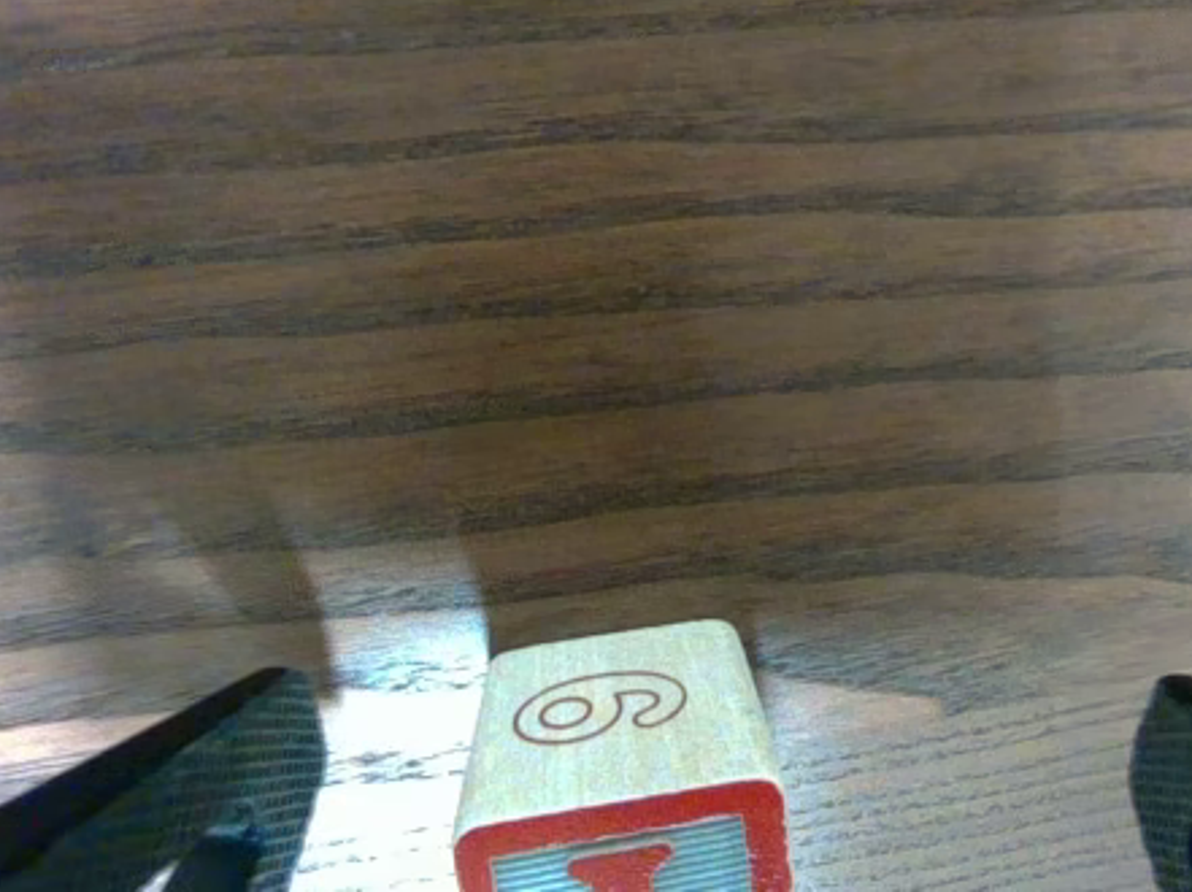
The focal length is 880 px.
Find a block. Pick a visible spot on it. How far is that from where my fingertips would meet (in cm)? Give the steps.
Where the fingertips would meet: at (711, 717), depth ≈ 9.5 cm
Block: at (620, 787), depth ≈ 7.8 cm
Ahead = object depth − fingertip depth = 7.8 − 9.5 = -1.7 cm
Right of the fingertips ≈ -0.8 cm
Down from the fingertips ≈ 0.0 cm
Straight-line distance = √(ahead² + right² + down²) = √((-1.7)² + (-0.8)² + 0.0²) = 1.9 cm
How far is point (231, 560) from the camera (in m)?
0.098
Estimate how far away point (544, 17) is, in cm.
8.9
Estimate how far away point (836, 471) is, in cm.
10.5
